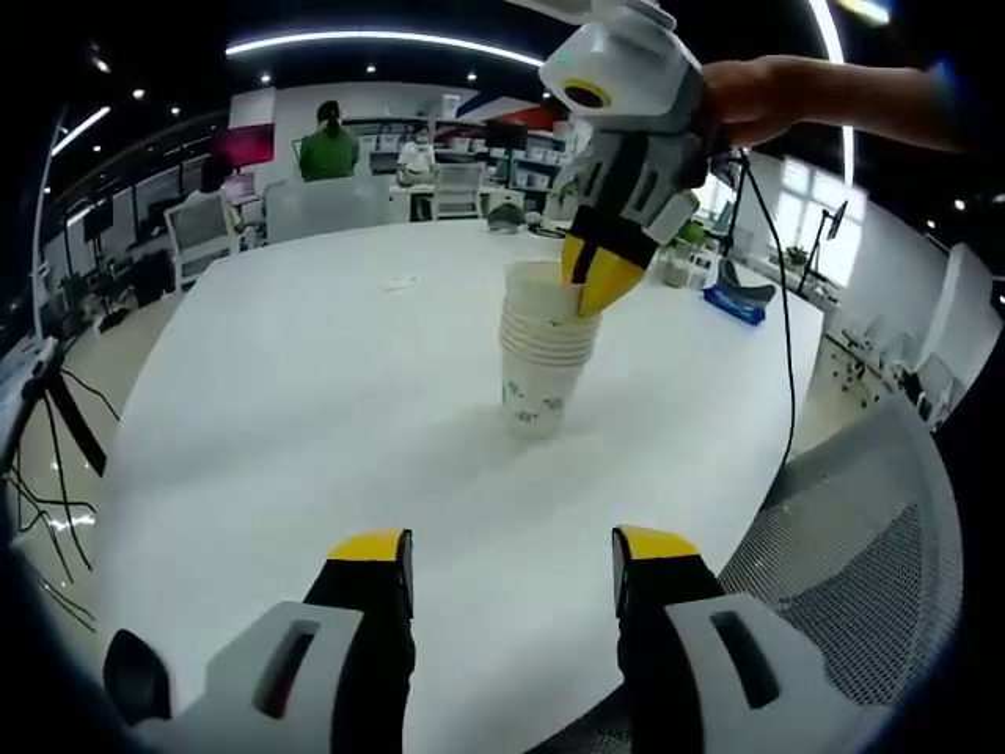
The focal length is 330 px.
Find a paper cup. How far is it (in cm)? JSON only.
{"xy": [539, 391], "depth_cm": 25.2}
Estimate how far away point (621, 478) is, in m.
0.25
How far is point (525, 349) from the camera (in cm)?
23.5
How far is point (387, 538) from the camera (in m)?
0.09
